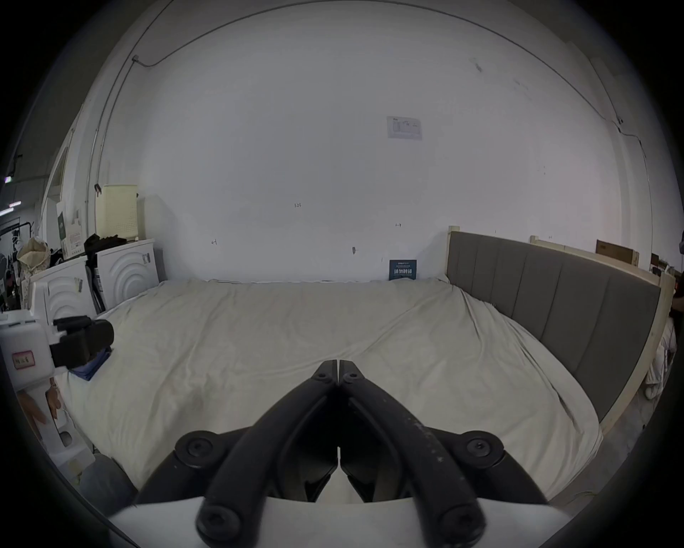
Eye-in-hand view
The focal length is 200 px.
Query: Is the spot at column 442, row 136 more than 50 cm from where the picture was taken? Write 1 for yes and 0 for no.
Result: 1
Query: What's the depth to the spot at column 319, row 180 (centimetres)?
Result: 111.8
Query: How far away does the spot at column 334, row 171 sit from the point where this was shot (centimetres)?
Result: 110.0
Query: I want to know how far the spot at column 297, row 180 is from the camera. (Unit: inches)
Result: 44.1
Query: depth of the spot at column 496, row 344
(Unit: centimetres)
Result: 45.5
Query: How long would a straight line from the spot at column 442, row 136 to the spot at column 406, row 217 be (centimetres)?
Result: 62.4
